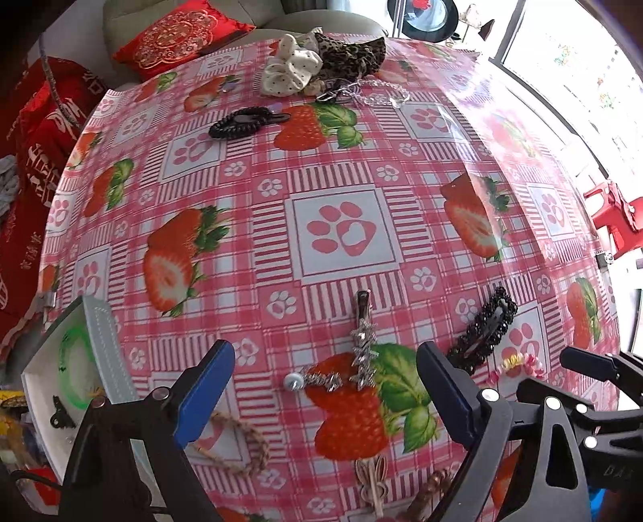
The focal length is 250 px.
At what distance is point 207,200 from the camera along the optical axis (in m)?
0.183

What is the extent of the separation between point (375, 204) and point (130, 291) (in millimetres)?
214

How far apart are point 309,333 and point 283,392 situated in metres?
0.043

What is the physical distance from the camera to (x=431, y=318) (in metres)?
0.156

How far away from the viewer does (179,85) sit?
25.6cm

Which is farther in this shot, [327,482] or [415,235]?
[415,235]

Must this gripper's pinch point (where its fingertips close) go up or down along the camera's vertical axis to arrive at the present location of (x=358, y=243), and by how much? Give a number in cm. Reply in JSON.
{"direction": "up", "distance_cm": 5.7}

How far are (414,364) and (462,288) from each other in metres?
0.065

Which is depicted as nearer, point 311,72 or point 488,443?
point 488,443

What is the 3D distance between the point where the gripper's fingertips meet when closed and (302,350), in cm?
2.8

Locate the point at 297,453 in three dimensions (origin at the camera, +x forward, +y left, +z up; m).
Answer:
(0.130, 0.017, -0.116)

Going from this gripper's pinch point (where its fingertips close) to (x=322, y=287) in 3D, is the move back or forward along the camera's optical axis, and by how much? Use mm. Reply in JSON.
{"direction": "forward", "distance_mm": 32}

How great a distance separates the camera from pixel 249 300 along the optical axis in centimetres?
16.0

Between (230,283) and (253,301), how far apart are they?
0.022m

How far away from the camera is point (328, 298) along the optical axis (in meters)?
0.160

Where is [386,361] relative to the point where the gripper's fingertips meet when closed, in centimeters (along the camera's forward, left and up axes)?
(1.8, -4.0, -2.1)

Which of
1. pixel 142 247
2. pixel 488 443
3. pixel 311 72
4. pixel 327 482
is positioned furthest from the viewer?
pixel 311 72

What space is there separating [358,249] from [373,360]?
2.95 inches

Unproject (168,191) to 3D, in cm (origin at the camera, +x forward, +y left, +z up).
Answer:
(18.8, 14.5, 7.7)

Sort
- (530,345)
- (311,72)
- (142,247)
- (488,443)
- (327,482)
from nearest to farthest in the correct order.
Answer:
(488,443), (327,482), (530,345), (142,247), (311,72)

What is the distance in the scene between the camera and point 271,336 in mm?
153

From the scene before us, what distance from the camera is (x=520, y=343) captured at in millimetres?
147

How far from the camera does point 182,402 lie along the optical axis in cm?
6.6

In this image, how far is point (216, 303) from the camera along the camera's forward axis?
0.159 metres

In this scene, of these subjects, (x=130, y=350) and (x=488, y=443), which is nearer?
(x=488, y=443)

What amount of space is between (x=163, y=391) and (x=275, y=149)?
202 mm

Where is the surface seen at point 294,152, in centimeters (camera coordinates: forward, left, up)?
(19.7, 2.6, 10.7)
